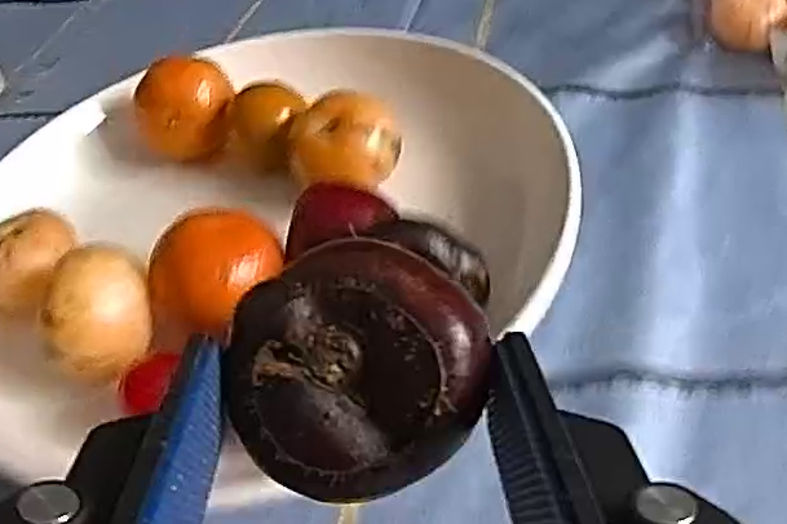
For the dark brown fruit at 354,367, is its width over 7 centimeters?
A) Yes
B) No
B
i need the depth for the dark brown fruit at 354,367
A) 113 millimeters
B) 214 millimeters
A
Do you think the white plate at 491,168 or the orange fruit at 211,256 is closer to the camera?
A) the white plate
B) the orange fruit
B
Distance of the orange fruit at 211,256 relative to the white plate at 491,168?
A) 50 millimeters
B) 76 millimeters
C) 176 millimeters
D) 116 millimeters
D
